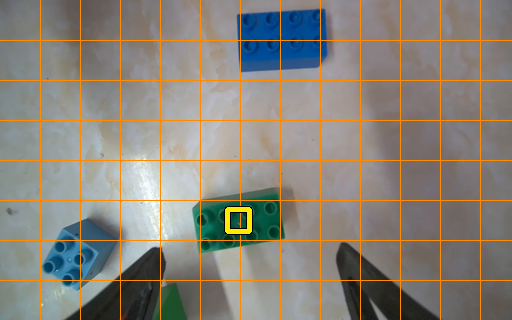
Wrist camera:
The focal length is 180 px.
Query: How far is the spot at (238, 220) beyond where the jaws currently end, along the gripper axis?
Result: 3.4 centimetres
